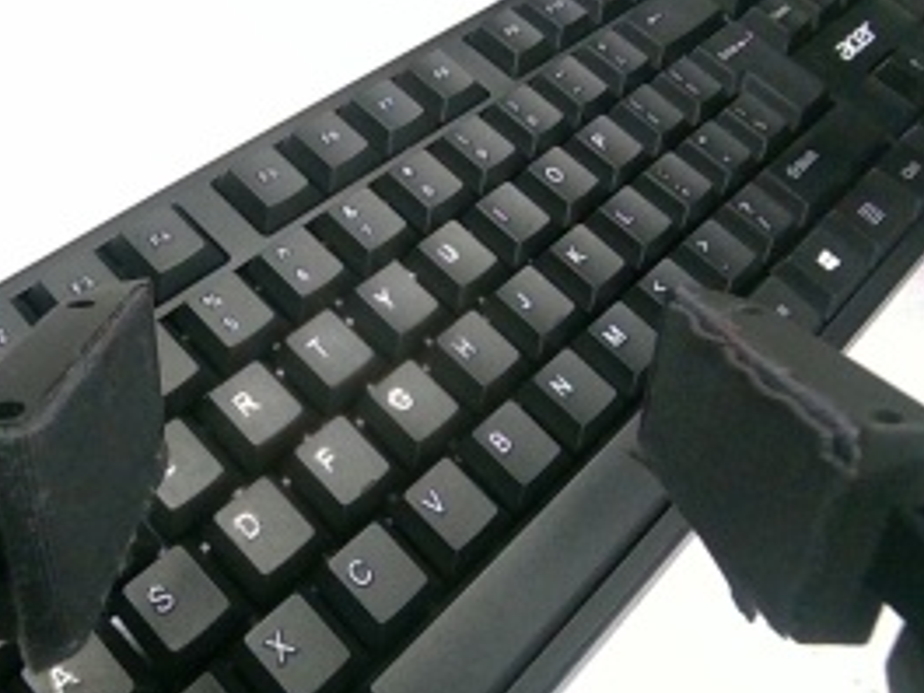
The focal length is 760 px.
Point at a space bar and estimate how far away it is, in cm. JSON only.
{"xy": [449, 677], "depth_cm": 12.7}
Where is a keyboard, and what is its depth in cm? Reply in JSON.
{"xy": [617, 145], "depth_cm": 18.7}
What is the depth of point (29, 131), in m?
0.193
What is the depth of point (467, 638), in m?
0.130
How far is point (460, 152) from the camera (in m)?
0.178
